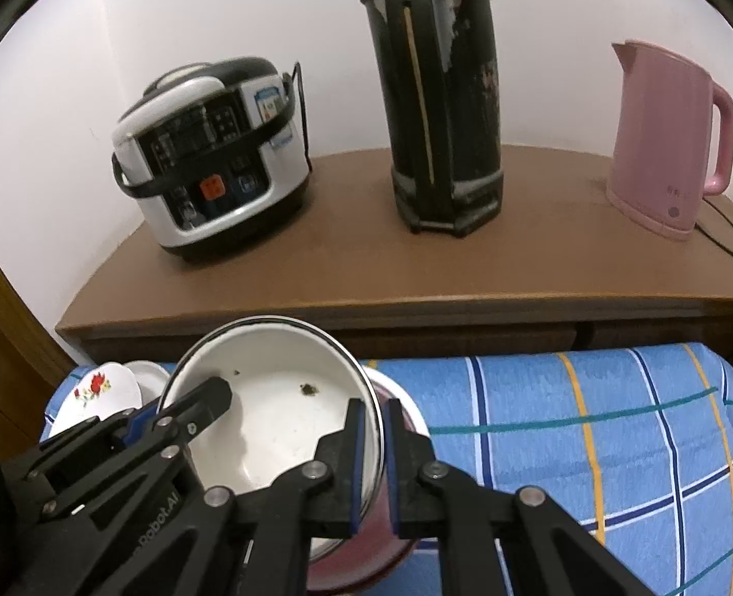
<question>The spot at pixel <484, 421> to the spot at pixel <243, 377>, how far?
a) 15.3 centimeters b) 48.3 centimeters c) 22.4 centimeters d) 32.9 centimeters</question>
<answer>a</answer>
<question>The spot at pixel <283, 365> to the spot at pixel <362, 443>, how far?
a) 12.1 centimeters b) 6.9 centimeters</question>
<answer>b</answer>
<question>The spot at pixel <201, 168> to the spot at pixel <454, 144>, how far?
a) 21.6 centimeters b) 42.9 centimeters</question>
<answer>a</answer>
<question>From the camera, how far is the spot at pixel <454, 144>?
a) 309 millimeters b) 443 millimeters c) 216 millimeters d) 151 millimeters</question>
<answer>c</answer>
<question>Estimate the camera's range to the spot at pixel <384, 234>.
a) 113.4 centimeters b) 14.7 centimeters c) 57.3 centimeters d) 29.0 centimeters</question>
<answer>d</answer>
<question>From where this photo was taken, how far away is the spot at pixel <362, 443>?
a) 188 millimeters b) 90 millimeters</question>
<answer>b</answer>
